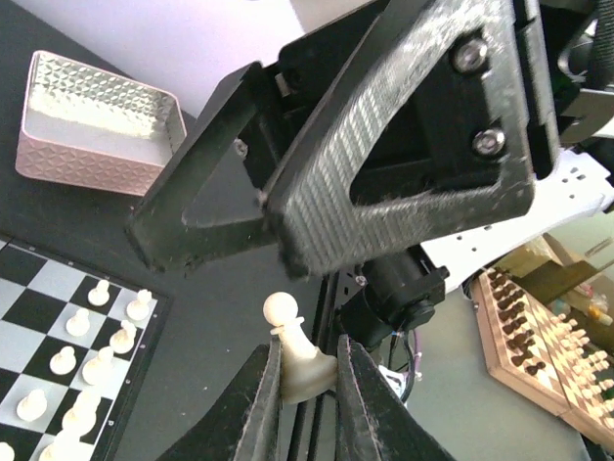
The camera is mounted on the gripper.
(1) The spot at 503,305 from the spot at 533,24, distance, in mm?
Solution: 719
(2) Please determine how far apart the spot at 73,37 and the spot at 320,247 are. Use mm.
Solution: 785
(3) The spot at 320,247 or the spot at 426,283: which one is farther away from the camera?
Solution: spot at 426,283
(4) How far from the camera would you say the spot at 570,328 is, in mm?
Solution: 820
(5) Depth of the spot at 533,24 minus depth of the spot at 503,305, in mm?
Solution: -618
